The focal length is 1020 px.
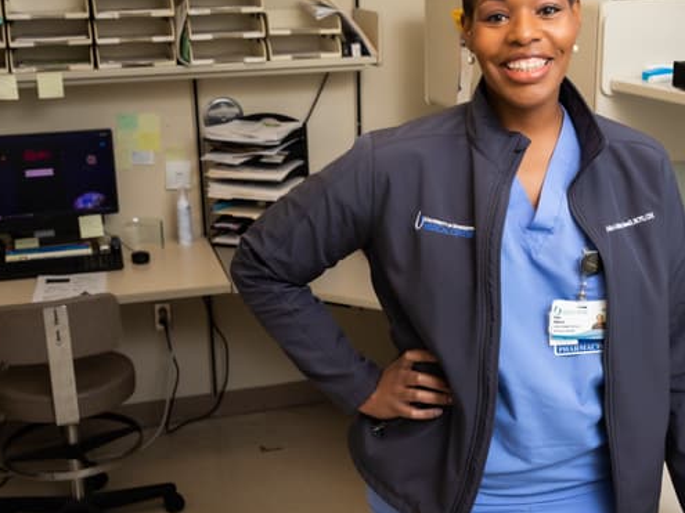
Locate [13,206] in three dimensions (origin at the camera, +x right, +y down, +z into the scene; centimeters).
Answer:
(-110, -17, 350)

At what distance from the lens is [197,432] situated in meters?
3.98

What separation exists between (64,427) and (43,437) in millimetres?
604

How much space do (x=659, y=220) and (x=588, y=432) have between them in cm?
33

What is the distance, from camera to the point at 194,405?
407cm

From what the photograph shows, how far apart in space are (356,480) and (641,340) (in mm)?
2246

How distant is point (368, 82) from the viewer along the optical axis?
390 cm

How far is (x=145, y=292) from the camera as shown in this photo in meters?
3.19

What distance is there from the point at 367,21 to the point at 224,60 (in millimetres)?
525

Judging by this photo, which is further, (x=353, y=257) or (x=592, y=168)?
(x=353, y=257)

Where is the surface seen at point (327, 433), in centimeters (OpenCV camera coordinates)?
(-6, 68, 391)

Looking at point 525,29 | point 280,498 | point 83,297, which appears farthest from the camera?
point 280,498

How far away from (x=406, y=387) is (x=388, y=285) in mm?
155

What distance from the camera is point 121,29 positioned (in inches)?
139

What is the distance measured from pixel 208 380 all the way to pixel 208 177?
90 centimetres

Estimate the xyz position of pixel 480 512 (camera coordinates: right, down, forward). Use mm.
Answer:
(201, 372, 1460)

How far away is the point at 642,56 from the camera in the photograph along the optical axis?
238 cm

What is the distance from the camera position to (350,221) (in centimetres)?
150

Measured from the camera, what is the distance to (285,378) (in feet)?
13.6

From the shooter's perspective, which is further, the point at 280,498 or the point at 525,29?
the point at 280,498

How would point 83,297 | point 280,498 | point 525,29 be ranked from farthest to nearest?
1. point 280,498
2. point 83,297
3. point 525,29

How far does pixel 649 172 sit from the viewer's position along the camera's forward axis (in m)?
1.48

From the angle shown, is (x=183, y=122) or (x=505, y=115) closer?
(x=505, y=115)
